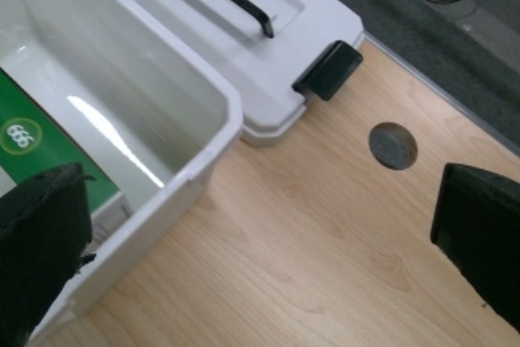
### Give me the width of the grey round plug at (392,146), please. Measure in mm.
Best guess: 47 mm.

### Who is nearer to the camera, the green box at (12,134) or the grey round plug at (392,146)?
The green box.

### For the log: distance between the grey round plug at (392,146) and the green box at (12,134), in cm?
Approximately 30.6 cm.

